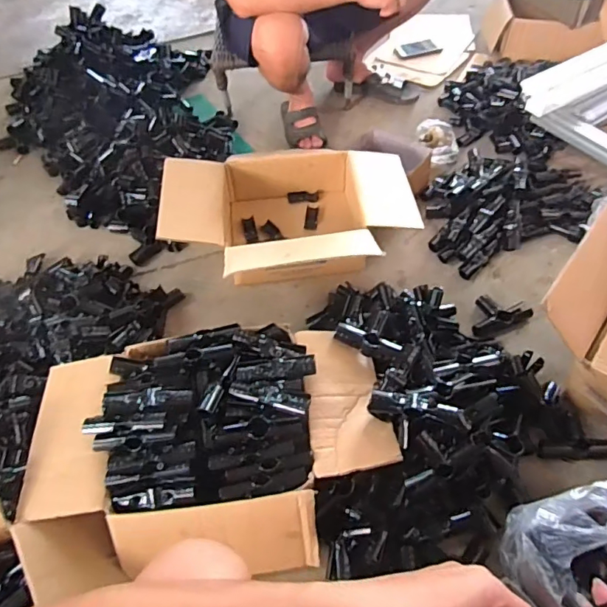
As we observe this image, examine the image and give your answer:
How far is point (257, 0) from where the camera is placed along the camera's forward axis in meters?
1.09

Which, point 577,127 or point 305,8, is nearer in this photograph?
point 305,8

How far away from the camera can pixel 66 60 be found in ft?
4.85

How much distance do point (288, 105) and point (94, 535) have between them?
1282mm

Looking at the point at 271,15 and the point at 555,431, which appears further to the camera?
the point at 271,15

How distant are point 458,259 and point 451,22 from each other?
4.445ft

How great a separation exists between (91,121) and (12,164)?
0.27 metres

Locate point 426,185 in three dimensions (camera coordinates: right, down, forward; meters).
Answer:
(0.326, -0.313, 1.289)

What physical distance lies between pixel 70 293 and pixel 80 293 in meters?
0.02

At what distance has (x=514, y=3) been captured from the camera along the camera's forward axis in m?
1.74

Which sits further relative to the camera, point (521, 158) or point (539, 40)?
point (539, 40)

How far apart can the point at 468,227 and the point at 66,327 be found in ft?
3.04

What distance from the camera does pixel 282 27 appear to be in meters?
1.08

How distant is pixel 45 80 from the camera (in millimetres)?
1529

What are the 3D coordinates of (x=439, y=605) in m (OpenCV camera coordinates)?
(0.091, 0.201, 0.329)

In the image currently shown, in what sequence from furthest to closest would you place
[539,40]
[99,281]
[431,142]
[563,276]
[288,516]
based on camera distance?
[539,40], [431,142], [99,281], [563,276], [288,516]

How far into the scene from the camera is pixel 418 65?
173.2 centimetres

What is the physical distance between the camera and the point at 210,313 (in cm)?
109.5

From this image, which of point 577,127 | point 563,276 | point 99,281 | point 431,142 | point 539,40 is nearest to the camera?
point 563,276

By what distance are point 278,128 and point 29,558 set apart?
50.03 inches

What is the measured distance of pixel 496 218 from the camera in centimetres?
118.2

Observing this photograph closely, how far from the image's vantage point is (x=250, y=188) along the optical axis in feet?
4.17

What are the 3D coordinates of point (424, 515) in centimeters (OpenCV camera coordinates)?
(18.4, 32.3, 75.2)
